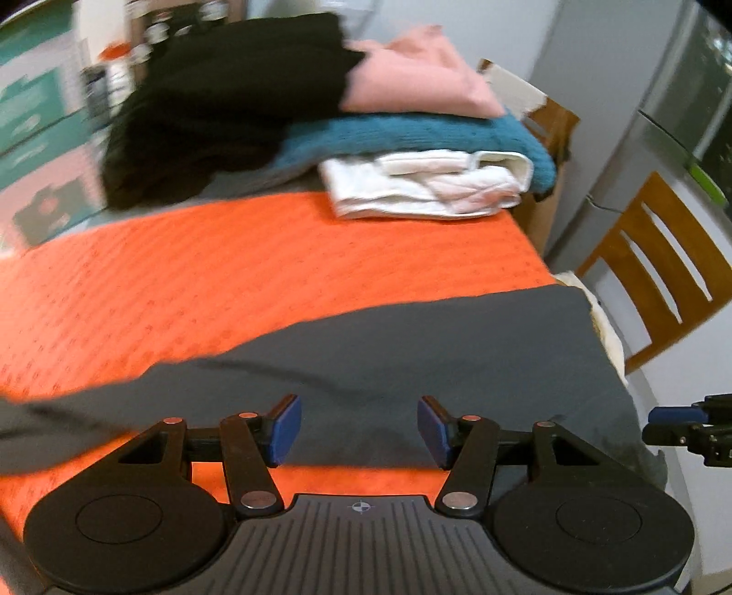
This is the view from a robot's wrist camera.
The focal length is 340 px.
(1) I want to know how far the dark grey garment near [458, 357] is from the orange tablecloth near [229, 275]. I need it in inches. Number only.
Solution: 8.4
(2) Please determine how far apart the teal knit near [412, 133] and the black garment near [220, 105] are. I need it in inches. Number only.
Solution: 8.6
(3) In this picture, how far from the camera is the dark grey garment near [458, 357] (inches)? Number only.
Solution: 10.6
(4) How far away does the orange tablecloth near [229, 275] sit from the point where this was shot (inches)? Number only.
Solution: 11.8
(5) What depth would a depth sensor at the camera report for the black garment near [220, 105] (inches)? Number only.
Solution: 11.4
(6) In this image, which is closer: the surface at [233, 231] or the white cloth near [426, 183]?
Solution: surface at [233, 231]
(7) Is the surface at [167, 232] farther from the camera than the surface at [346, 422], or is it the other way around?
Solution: surface at [167, 232]
